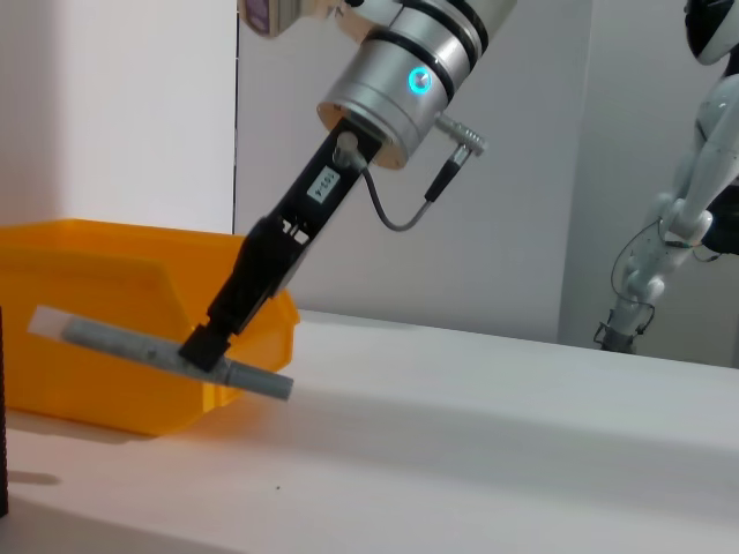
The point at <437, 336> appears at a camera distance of 0.759m.
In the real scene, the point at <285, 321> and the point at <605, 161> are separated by 1.878m, point to point.
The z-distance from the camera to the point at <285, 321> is 0.538m.
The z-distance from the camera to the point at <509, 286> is 0.804m.
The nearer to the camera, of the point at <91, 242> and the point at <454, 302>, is the point at <91, 242>.
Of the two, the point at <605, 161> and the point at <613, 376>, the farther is the point at <605, 161>.
